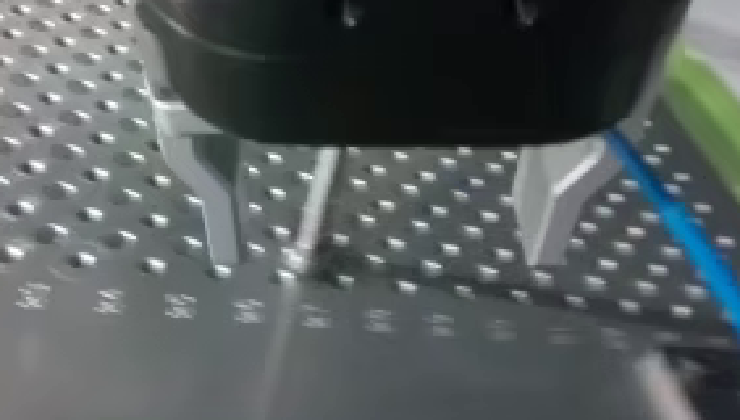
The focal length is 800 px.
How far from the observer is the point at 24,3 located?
12.94 inches

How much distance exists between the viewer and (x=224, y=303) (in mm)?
233

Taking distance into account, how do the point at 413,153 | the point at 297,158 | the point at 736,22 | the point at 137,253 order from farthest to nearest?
1. the point at 736,22
2. the point at 413,153
3. the point at 297,158
4. the point at 137,253

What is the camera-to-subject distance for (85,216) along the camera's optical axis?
0.245 m

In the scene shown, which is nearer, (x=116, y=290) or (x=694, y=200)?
(x=116, y=290)

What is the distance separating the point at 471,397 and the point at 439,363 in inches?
0.54

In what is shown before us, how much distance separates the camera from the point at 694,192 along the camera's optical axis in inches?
13.65

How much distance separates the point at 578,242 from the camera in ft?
0.983

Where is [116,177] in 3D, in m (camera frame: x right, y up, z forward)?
(-0.085, 0.011, 0.262)

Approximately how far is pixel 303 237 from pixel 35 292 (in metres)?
0.079

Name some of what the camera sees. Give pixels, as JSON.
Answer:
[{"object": "blue cable", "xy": [707, 261]}]

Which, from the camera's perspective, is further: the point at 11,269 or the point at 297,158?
the point at 297,158

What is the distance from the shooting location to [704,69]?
0.450 meters

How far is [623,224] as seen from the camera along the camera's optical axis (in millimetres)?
316

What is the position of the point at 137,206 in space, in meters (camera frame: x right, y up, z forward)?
(-0.075, 0.001, 0.254)

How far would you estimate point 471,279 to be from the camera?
269 millimetres

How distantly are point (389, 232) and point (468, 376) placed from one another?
0.061 meters
